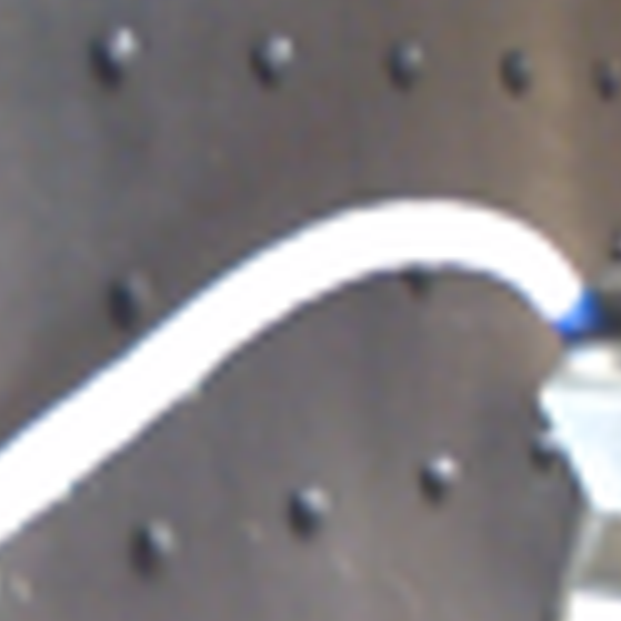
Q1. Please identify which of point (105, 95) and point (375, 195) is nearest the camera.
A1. point (105, 95)

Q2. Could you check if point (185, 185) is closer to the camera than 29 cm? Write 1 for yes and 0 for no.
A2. 1

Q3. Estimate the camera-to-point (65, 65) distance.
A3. 13.3 cm

